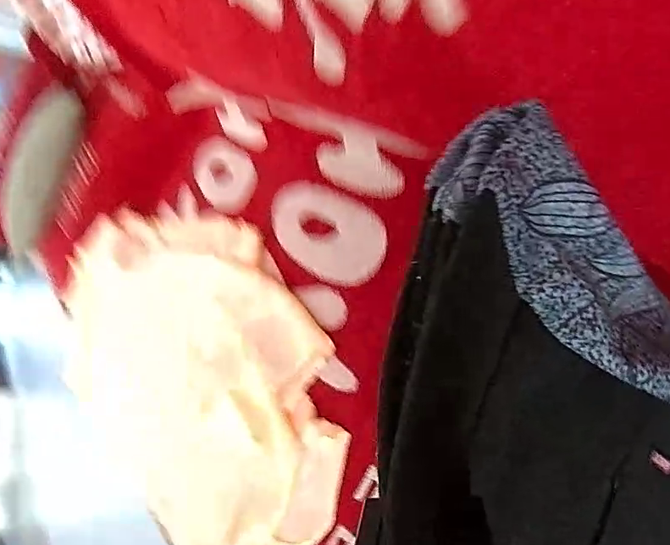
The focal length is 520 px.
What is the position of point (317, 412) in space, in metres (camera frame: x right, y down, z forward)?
(-0.014, 0.097, 0.359)

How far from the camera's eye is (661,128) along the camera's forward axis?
5.11 inches

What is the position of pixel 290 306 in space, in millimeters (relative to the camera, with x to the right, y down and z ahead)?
(-33, 25, 395)

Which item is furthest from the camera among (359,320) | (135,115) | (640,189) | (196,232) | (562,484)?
(135,115)

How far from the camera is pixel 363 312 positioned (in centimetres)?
36.1

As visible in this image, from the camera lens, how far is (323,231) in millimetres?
411

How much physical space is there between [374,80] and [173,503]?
41.0 cm

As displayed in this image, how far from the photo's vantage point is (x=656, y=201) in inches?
6.35

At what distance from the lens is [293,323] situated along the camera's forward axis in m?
0.386

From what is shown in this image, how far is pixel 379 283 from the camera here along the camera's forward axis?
0.359m

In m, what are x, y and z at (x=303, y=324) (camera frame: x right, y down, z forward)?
(-0.023, 0.037, 0.380)

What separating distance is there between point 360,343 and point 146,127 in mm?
589

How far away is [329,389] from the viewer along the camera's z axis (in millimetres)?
358

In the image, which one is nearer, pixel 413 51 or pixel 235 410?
pixel 413 51

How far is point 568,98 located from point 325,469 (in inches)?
11.00

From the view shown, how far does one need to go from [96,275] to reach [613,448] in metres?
0.674

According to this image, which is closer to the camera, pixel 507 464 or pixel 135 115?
pixel 507 464

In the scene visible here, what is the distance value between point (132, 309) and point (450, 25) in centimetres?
50.7

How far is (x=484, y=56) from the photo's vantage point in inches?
6.66

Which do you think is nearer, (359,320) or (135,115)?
(359,320)

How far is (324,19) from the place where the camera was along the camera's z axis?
216mm

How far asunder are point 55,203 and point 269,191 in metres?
0.833

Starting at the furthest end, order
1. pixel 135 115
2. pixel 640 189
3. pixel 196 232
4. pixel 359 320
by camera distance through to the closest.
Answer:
1. pixel 135 115
2. pixel 196 232
3. pixel 359 320
4. pixel 640 189
